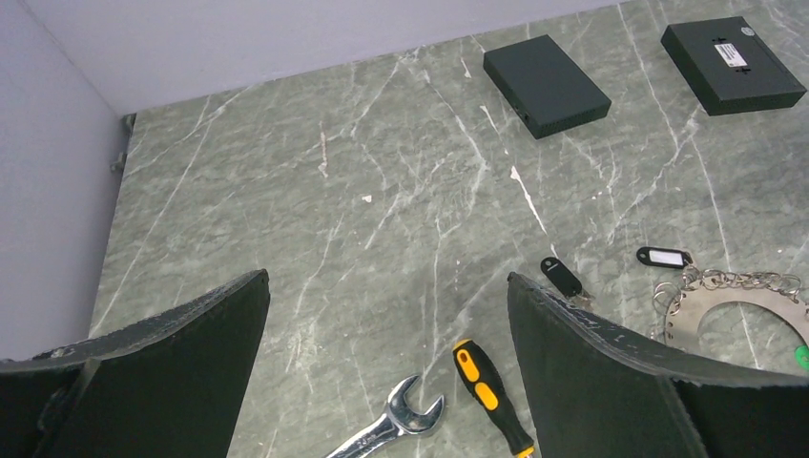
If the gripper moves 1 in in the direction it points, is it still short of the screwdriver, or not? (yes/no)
Yes.

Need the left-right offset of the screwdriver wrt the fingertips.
3 in to the right.

